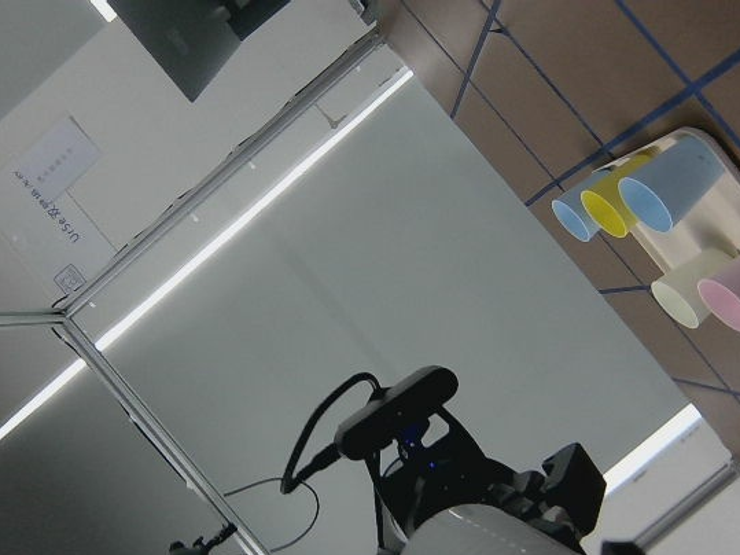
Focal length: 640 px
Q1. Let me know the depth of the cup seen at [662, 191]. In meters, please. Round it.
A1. 0.66m

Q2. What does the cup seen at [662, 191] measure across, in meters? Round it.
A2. 0.06m

